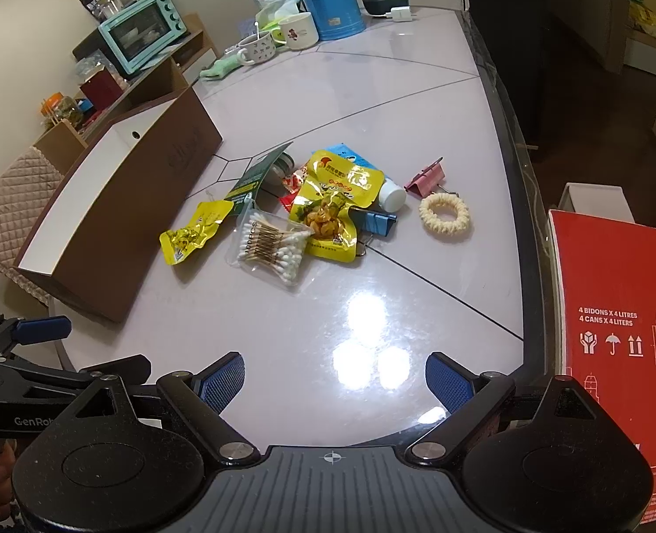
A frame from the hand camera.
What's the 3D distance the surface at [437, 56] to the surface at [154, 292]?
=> 63.2 cm
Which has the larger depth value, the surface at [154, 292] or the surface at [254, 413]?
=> the surface at [154, 292]
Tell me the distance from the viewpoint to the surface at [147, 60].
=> 106.7 cm
